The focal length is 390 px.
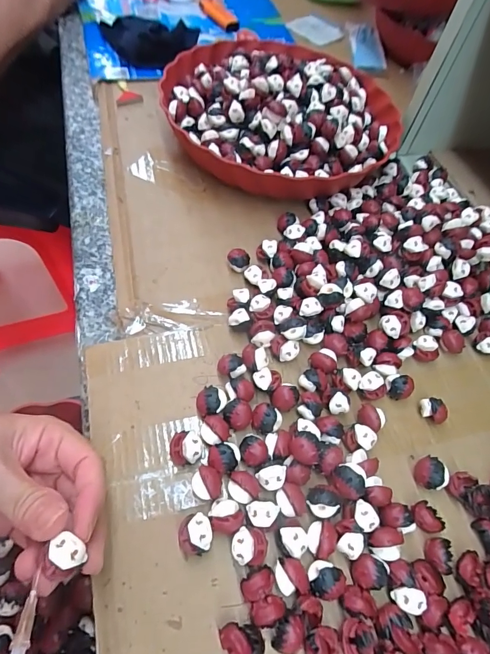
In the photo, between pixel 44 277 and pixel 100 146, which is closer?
pixel 100 146

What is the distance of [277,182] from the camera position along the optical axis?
34.9cm

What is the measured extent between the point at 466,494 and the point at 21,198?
0.733 m

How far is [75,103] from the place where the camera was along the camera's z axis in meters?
0.439

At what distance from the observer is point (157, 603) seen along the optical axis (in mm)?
210

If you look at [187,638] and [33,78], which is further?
[33,78]

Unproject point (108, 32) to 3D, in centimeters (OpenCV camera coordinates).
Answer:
(-16.9, -36.4, 48.1)

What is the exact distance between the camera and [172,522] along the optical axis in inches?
9.04

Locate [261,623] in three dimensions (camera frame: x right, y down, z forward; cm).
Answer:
(0.9, 15.7, 20.7)

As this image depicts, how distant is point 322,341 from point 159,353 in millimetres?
123

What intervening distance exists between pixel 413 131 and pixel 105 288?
359 mm

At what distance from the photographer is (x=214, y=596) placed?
215 millimetres

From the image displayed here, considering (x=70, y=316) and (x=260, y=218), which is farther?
(x=70, y=316)

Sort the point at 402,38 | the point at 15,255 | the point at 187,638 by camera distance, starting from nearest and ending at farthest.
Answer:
the point at 187,638, the point at 402,38, the point at 15,255

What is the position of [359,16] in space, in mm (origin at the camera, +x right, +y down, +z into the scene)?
(193, -522, 656)

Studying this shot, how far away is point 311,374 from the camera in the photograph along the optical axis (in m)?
0.272

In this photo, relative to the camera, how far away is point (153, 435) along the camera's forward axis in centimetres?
25.5

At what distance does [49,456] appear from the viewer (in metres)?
0.216

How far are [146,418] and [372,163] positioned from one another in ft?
1.000

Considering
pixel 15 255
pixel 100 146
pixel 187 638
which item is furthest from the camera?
pixel 15 255

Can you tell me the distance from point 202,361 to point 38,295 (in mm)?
1081

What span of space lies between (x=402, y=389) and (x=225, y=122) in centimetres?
28.6

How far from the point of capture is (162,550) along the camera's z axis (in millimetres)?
223
